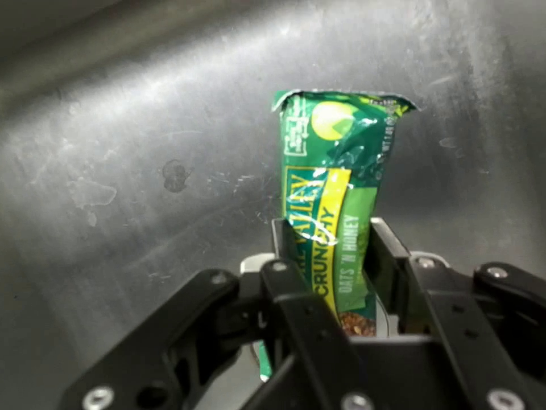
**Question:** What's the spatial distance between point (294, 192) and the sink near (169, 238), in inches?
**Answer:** 7.4

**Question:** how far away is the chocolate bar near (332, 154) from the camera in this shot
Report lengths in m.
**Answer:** 0.147

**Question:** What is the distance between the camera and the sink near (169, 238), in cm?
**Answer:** 31.7

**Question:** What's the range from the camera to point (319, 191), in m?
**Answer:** 0.151

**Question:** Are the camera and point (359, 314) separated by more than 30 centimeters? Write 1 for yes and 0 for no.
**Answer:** 0

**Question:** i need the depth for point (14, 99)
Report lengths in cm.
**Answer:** 28.0

